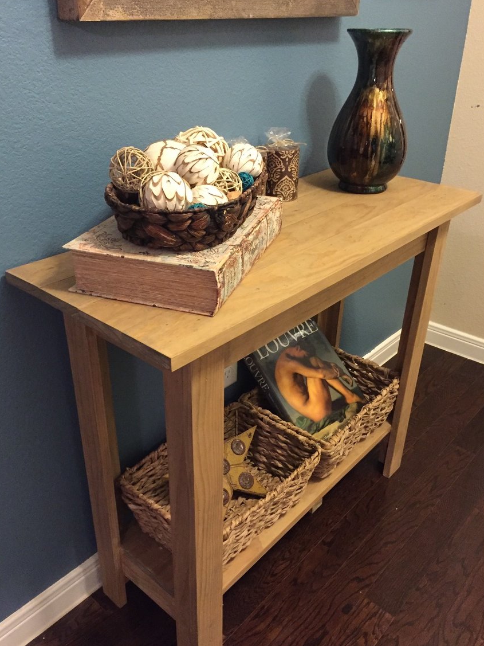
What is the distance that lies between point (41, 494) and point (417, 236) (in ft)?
2.86

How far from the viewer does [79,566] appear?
1217 millimetres

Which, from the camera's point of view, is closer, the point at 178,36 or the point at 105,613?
the point at 178,36

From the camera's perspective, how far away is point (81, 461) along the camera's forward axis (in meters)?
1.13

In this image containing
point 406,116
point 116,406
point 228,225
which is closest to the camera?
point 228,225

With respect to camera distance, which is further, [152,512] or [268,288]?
[152,512]

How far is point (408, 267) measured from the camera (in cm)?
208

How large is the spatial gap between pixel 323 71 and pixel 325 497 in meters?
1.09

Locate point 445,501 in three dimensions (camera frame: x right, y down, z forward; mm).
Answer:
(559, 488, 1543)

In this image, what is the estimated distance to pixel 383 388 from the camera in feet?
5.00

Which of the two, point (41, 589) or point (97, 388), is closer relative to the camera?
point (97, 388)

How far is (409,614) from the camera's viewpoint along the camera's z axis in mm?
1240

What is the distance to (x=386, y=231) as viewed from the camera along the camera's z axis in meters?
1.06

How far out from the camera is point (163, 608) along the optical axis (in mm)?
1106

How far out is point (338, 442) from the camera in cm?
126

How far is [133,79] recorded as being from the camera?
95 centimetres

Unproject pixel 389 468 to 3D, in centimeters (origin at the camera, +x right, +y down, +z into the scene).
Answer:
(42, 41, 161)

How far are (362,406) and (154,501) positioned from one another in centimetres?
62

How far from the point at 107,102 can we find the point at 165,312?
15.7 inches

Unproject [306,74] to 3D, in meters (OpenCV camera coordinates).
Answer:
(0.15, -0.56, 1.30)

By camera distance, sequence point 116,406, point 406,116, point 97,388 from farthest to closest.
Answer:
point 406,116, point 116,406, point 97,388

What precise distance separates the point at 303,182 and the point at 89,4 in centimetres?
66

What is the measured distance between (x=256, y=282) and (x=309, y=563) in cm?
83
